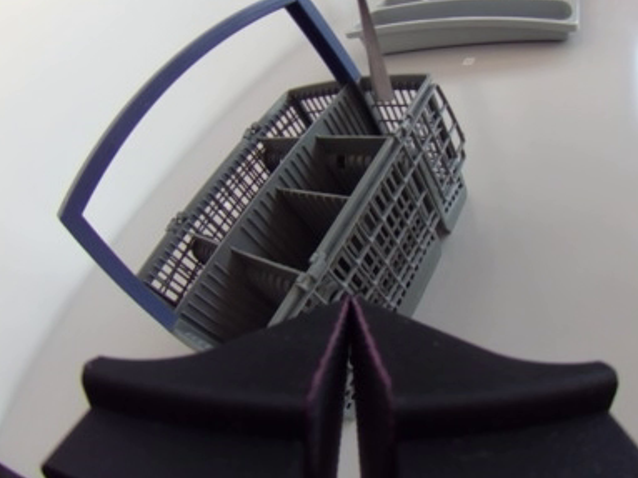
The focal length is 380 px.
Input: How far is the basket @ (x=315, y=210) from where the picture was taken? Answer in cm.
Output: 23 centimeters
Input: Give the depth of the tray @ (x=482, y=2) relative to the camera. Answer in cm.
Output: 44 centimeters
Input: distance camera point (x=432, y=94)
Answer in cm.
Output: 23 centimeters
